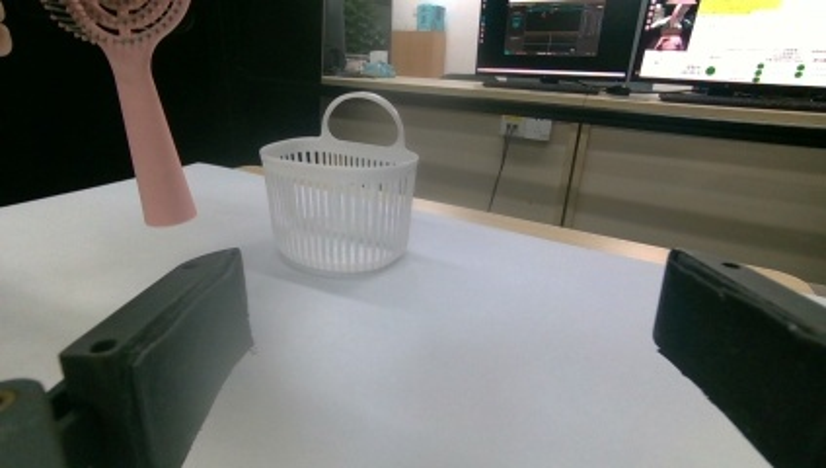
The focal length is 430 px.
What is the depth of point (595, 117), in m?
1.03
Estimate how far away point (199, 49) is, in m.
1.10
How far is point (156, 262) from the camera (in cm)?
37.1
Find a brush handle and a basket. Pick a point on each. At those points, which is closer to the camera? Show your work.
Brush handle: pixel (147, 147), depth ~ 24.8 cm
Basket: pixel (337, 199), depth ~ 32.9 cm
Comparison: 24.8 < 32.9
Answer: brush handle
